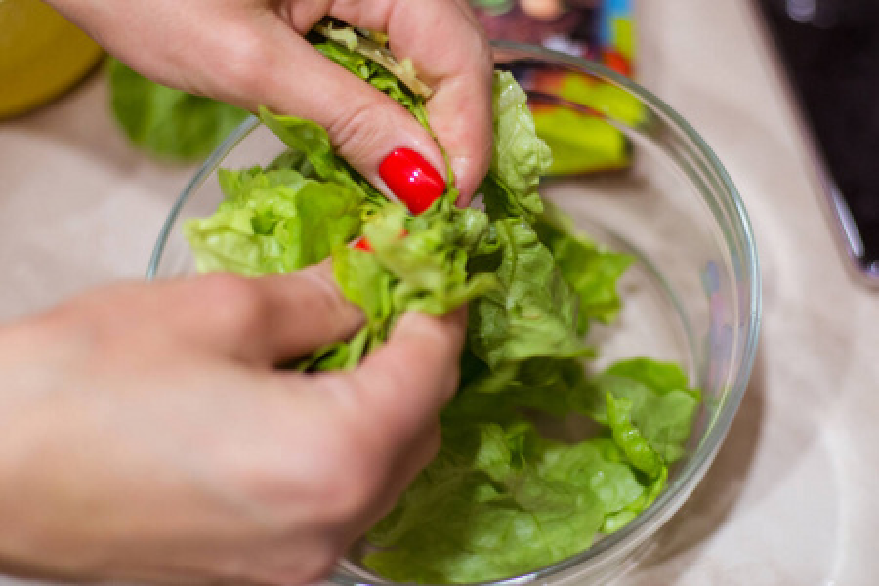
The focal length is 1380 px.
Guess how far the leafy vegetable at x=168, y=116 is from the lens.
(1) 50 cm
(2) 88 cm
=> 2
